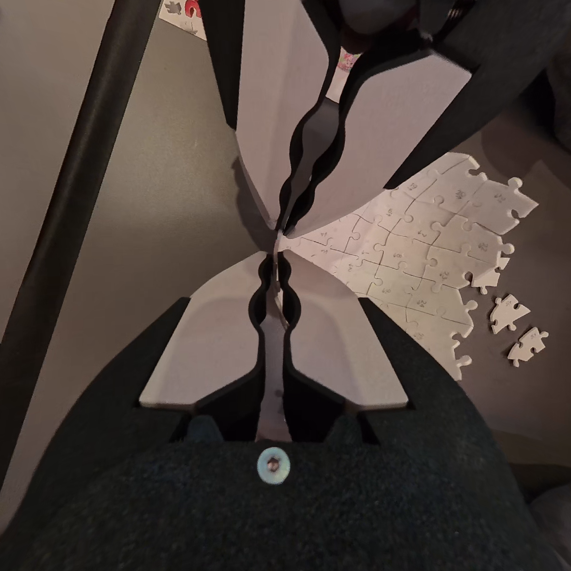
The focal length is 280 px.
The camera sees the spot at pixel (188, 258) at a depth of one hundred eighty-four millimetres.
The spot at pixel (431, 64) sits seventy-one millimetres from the camera.
From the lens, the spot at pixel (11, 70) is about one hundred forty-eight millimetres away.
Checking the spot at pixel (329, 570) against the spot at pixel (237, 283), the one with less depth is the spot at pixel (329, 570).
The nearer to the camera, of the spot at pixel (570, 407) and the spot at pixel (84, 95), is the spot at pixel (84, 95).
Taking depth into account, the spot at pixel (188, 258) and the spot at pixel (237, 283) are ninety-seven millimetres apart.
The direct distance between the spot at pixel (84, 95) and the spot at pixel (431, 64) works out to one hundred ninety-one millimetres.
